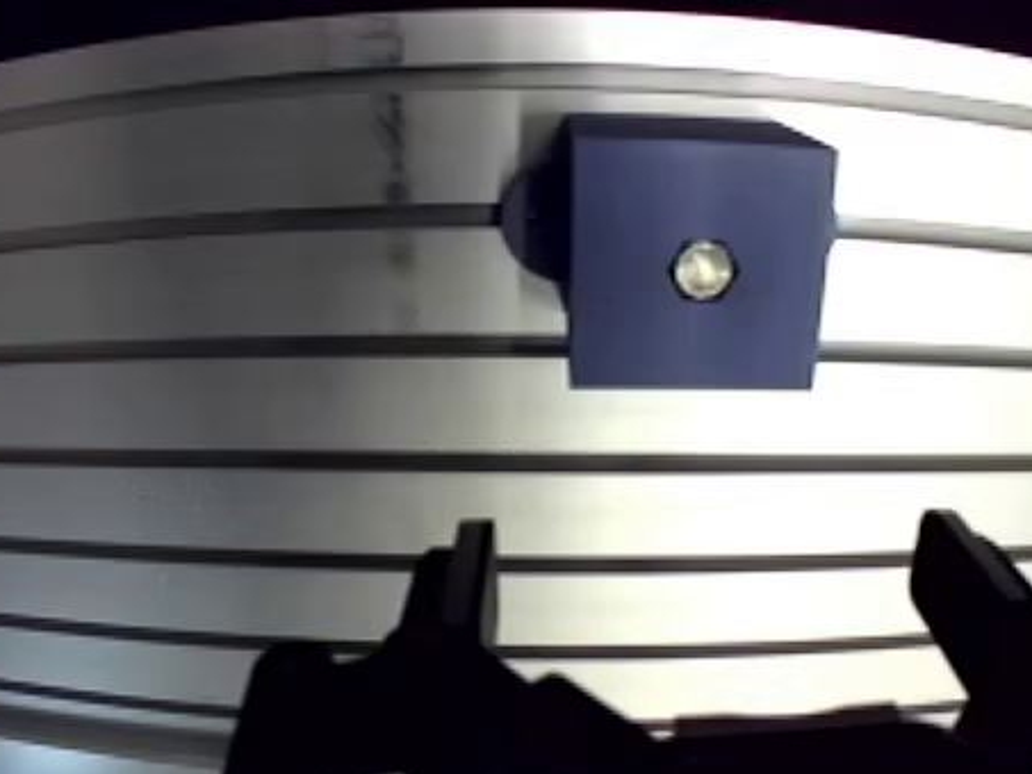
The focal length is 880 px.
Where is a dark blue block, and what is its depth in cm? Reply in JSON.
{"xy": [680, 178], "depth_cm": 23.1}
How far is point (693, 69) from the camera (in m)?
0.281
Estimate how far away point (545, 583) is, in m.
0.377
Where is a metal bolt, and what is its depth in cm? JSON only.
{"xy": [702, 265], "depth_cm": 24.1}
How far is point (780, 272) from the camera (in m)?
0.242
